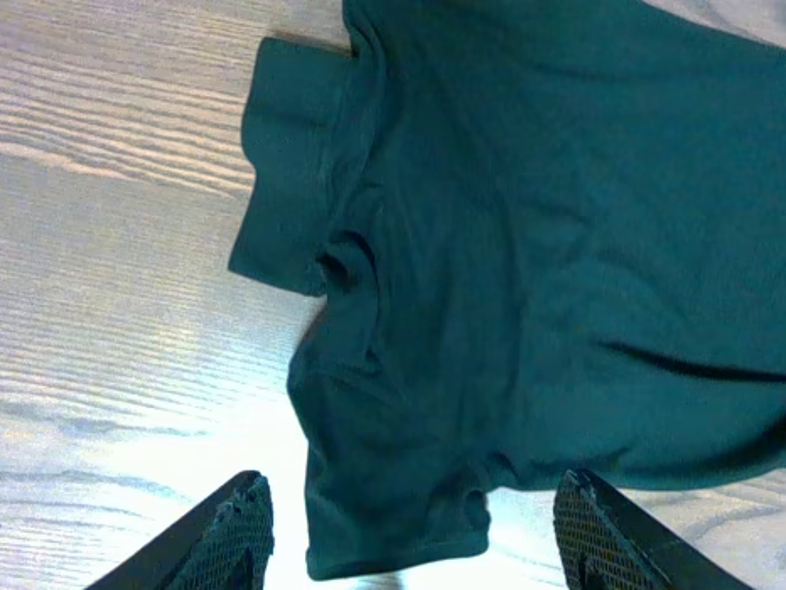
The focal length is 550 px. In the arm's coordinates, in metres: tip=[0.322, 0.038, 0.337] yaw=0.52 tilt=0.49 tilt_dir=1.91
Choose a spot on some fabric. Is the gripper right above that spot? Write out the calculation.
Fabric: pixel (604, 208)
Going straight down, the gripper lands at: (371, 357)
Gap right in the picture ~ 0.193 m
Gap up in the picture ~ 0.123 m
Picture right, in the arm's axes = (cos(yaw), sin(yaw)) = (cos(0.52), sin(0.52)) = (0.868, 0.497)
Picture up, in the arm's axes = (-sin(yaw), cos(yaw)) = (-0.497, 0.868)
Move = gap right * picture right + gap up * picture up = 0.193 * (0.868, 0.497) + 0.123 * (-0.497, 0.868) = (0.106, 0.203) m
Goal = tip + move = (0.322, 0.038) + (0.106, 0.203) = (0.428, 0.241) m
Distance to move = sqrt(0.106**2 + 0.203**2) = 0.229 m
Lined up (within 0.02 m)? 0.229 >= 0.02, so no
